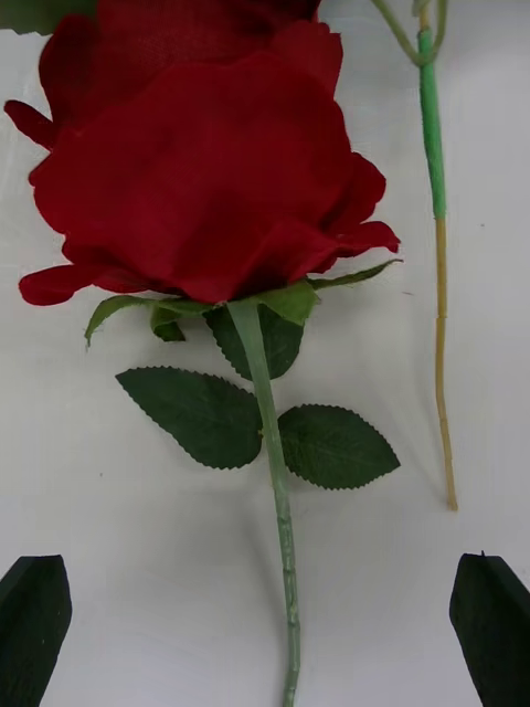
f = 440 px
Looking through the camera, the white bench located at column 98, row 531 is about 170 mm away.
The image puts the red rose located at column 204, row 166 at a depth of 76 mm.
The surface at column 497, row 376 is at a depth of 182 mm.
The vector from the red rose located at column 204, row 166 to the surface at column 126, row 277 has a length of 37 mm.
